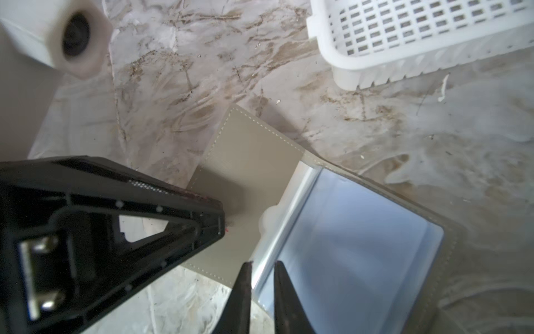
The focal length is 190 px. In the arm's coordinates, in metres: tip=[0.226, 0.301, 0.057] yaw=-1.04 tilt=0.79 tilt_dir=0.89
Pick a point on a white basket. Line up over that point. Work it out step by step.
White basket: at (382, 41)
Going straight down, the gripper lands at: (280, 260)
Offset right in the picture ≈ 0.079 m
Offset up in the picture ≈ 0.143 m
Picture right, in the arm's axes = (cos(yaw), sin(yaw)) = (cos(-1.04), sin(-1.04)) = (0.506, -0.862)
Picture up, in the arm's axes = (-sin(yaw), cos(yaw)) = (0.862, 0.506)
Move = offset right * picture right + offset up * picture up = 0.079 * (0.506, -0.862) + 0.143 * (0.862, 0.506) = (0.163, 0.004) m
Goal = tip + move = (0.226, 0.301) + (0.163, 0.004) = (0.389, 0.305) m
Distance to move = sqrt(0.163^2 + 0.004^2) = 0.163 m
Lined up before moving (within 0.02 m)? 0.163 >= 0.02, so no
